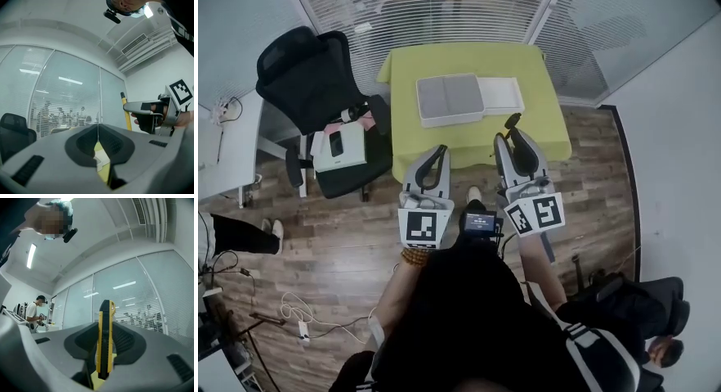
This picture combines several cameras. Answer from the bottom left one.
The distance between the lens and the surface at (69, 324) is 51.0 in.
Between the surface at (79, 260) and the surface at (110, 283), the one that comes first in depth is the surface at (110, 283).
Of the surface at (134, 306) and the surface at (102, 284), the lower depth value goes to the surface at (134, 306).
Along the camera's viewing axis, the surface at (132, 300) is 28.0 in out.
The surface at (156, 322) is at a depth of 17.3 in.
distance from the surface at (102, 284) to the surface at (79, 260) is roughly 69.8 in
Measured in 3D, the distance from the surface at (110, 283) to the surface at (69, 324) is 53.6 in.
